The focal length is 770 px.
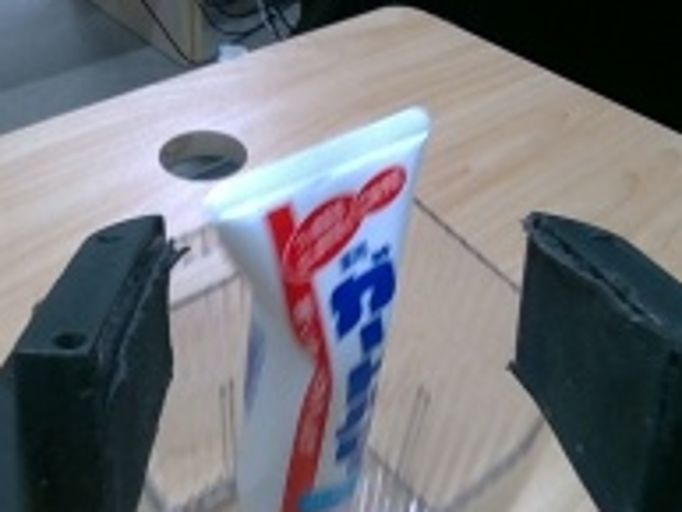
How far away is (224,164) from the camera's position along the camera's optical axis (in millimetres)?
424

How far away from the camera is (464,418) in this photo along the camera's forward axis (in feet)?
0.780

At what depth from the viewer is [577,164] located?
45.1 cm

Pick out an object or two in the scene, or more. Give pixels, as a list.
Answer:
- tube [319, 337]

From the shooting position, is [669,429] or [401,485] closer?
[669,429]

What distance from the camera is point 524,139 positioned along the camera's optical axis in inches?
18.33

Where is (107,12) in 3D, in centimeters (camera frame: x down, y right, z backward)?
(-63.6, -60.9, -193.1)

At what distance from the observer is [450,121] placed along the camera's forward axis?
1.559 feet

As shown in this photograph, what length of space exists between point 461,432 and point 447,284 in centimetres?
5.7

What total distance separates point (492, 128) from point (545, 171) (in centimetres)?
4.7

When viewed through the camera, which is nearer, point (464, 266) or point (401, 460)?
point (464, 266)

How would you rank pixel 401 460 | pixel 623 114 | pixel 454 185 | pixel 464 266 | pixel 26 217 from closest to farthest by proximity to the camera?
pixel 464 266 < pixel 401 460 < pixel 26 217 < pixel 454 185 < pixel 623 114

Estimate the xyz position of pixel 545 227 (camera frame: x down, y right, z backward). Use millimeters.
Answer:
(-4, 25, -98)

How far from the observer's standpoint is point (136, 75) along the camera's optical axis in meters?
1.726

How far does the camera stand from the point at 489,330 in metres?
0.211

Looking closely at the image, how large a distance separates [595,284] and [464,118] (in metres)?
0.405

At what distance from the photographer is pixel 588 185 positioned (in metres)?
0.436

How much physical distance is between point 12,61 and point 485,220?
1.633m
